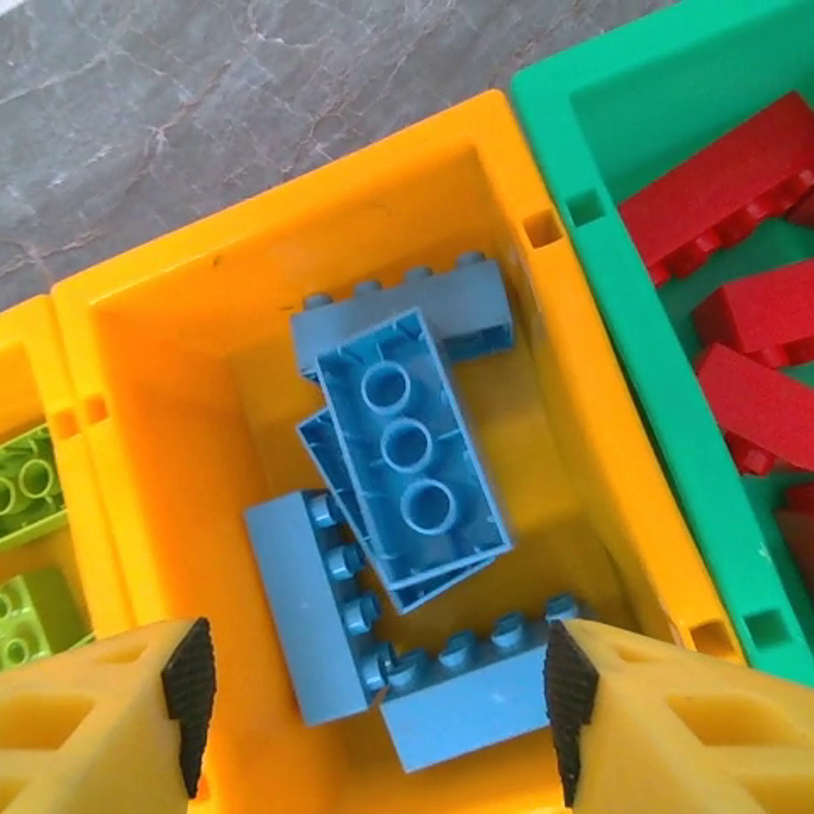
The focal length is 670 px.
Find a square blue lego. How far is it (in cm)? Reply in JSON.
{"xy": [424, 492], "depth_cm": 17.9}
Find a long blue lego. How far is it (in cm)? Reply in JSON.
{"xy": [323, 611], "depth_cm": 18.6}
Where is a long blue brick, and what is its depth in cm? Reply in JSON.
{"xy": [473, 699], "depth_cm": 17.5}
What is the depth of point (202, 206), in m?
0.248
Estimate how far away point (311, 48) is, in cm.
24.4
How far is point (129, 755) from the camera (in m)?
0.065
